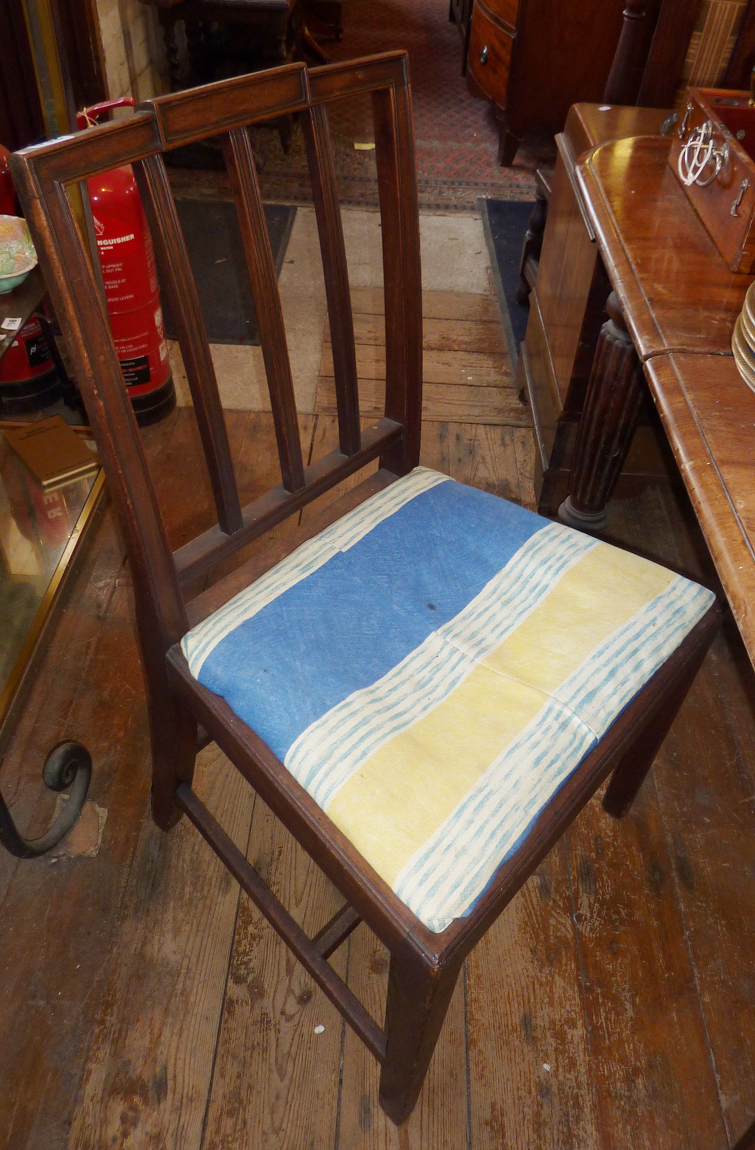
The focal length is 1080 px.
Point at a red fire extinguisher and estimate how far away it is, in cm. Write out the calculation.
Pixel: (131, 282)
Endpoints: (99, 105), (154, 420)
Size in pixels = √((154 − 99)² + (420 − 105)²) = 320 px
Real size ≈ 53.6 cm
Distance from the camera = focal length × real size / size in pixels = 1080 × 53.6 / 320 = 180.9 cm
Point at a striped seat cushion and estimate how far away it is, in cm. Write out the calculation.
Pixel: (439, 675)
Endpoints: (255, 730), (710, 592)
Size in pixels = √((710 − 255)² + (730 − 592)²) = 475 px
Real size ≈ 43.5 cm
Distance from the camera = focal length × real size / size in pixels = 1080 × 43.5 / 475 = 98.9 cm
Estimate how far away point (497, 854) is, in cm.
86.1
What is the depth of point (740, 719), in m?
1.517
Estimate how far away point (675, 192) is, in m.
1.298
